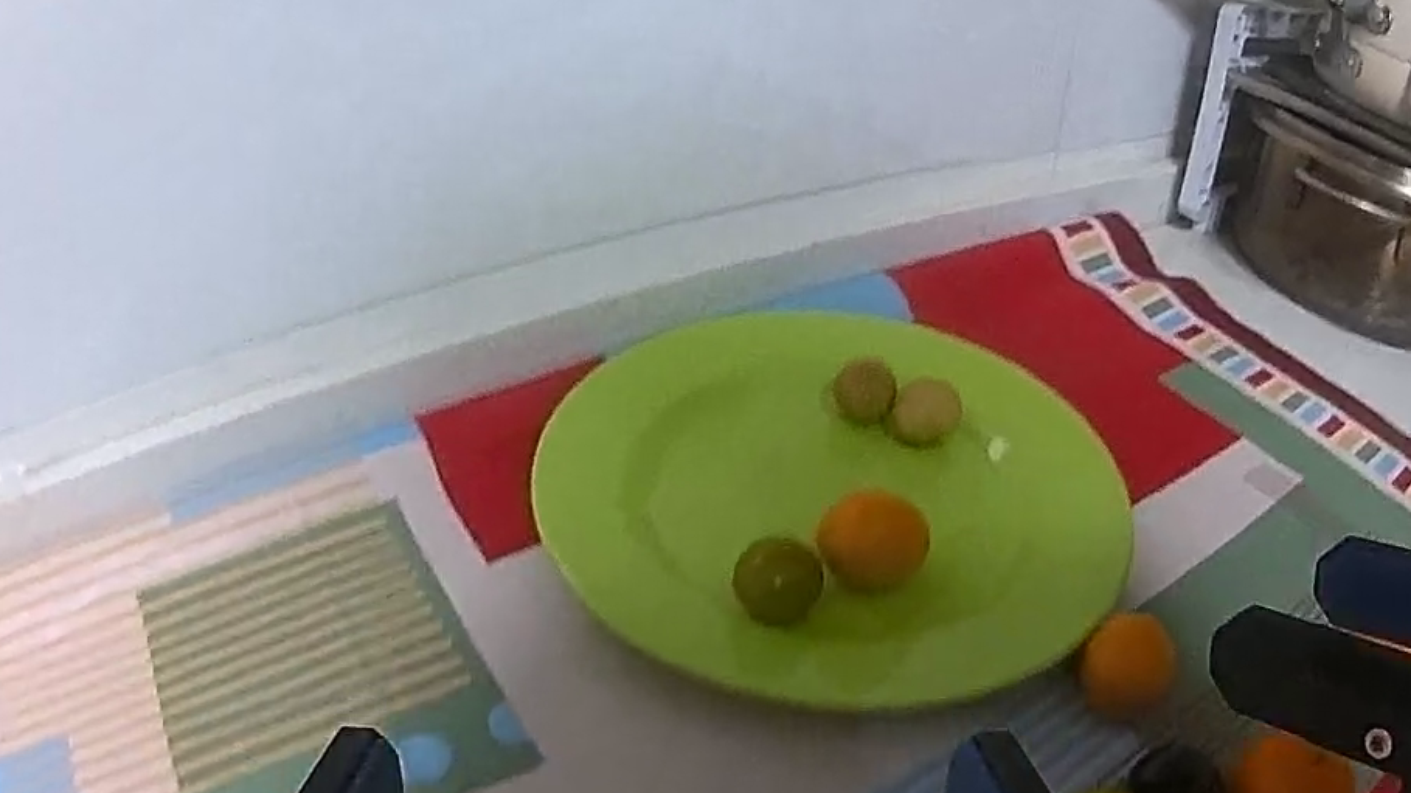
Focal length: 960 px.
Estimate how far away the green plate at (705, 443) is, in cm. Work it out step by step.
Actual span: about 21.5 cm
Opposite edges: (534, 462), (1129, 558)
Span in pixels = sqrt((1129 - 534)^2 + (558 - 462)^2) = 603 px
Distance from the camera = focal length * actual span / span in pixels = 960 * 21.5 / 603 = 34.2 cm
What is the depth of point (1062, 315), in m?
0.47
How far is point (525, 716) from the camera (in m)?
0.28
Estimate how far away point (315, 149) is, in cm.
30.8
